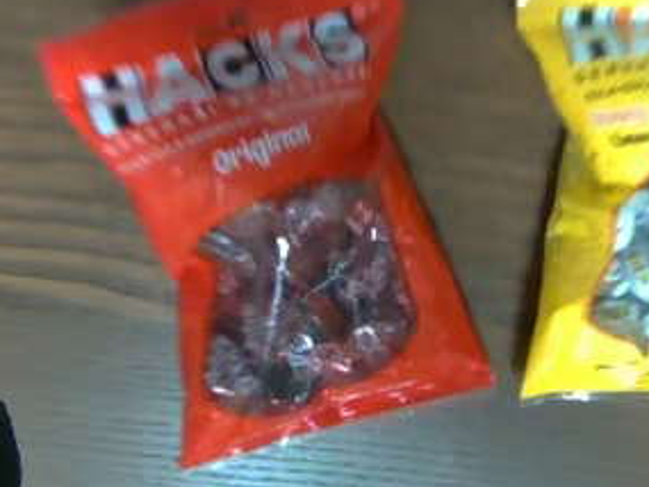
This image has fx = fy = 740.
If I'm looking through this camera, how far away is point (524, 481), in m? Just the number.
0.280
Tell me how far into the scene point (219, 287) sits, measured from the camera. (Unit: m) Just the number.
0.245
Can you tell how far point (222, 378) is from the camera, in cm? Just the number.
24.9
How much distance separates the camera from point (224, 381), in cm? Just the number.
24.8
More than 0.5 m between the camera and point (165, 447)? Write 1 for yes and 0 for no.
0
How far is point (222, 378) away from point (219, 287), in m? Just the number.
0.030
